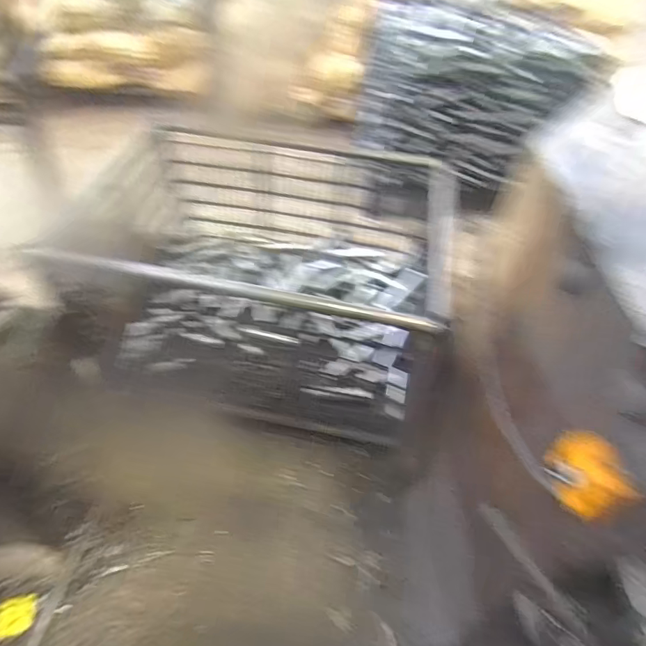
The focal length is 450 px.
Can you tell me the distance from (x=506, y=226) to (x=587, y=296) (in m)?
0.33

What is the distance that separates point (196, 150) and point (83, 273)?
0.60 m

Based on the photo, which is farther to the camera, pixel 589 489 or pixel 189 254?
pixel 189 254

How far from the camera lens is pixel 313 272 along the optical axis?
1733mm

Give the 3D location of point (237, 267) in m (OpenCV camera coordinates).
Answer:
(-0.339, -0.218, 1.775)

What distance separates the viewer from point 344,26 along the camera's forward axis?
227.7 cm

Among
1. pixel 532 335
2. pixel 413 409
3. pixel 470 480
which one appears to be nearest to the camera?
pixel 532 335

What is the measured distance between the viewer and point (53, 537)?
4.050 feet

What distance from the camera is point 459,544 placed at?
1.22 m

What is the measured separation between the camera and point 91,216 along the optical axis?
141.0cm

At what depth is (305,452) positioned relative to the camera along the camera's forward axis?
4.863ft

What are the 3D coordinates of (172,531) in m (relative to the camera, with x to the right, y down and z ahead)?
(-0.439, 0.610, 1.318)

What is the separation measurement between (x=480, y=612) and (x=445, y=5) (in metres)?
2.31

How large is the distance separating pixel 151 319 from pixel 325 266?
66.0 centimetres

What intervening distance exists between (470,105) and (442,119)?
0.407ft

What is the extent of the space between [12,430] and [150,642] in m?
0.66

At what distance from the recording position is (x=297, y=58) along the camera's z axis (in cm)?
242.9

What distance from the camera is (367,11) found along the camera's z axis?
7.197ft

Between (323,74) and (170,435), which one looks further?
(323,74)

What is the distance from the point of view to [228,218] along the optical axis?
1.76 meters

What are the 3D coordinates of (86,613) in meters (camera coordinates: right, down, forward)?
(-0.623, 0.767, 1.188)

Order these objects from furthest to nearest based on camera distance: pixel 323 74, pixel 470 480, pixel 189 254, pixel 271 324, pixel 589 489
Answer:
pixel 323 74 > pixel 189 254 > pixel 271 324 > pixel 470 480 > pixel 589 489

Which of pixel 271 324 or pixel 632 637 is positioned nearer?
pixel 632 637
